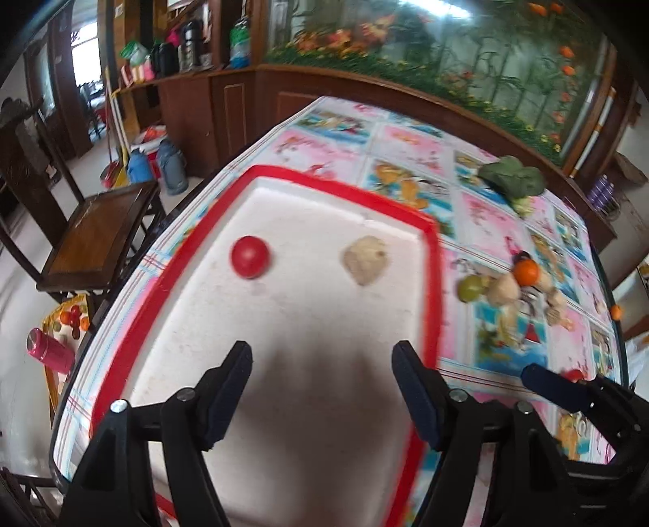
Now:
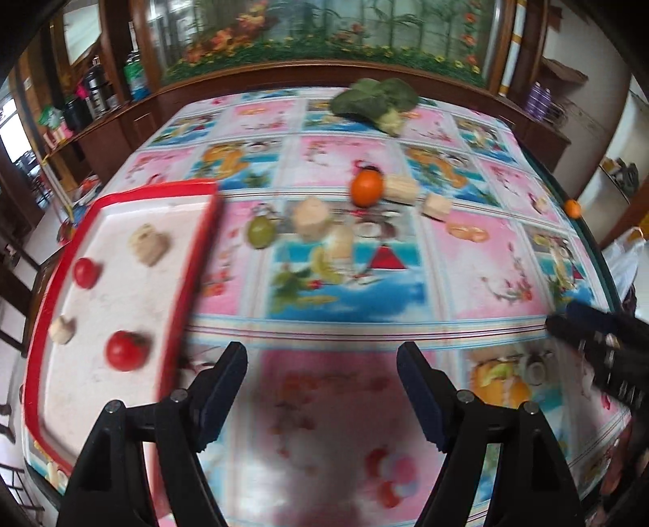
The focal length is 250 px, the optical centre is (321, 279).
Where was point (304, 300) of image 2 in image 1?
[495, 356]
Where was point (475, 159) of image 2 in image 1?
[566, 255]
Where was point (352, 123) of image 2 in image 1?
[492, 192]
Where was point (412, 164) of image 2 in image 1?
[537, 253]
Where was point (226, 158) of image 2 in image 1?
[402, 185]
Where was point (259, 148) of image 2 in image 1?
[430, 188]
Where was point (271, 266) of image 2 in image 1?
[474, 322]
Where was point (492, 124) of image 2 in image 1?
[575, 220]
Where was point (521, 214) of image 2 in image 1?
[589, 312]
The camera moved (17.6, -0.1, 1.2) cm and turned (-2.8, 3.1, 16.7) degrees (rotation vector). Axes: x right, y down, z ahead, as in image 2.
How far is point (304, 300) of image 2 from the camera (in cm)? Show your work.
Match in image 1: (495, 356)
Lens distortion: too large to triangulate
Depth by eye ~ 18.0 cm
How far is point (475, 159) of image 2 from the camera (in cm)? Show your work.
Match in image 1: (566, 255)
Lens distortion: too large to triangulate
Depth by eye ~ 30.7 cm
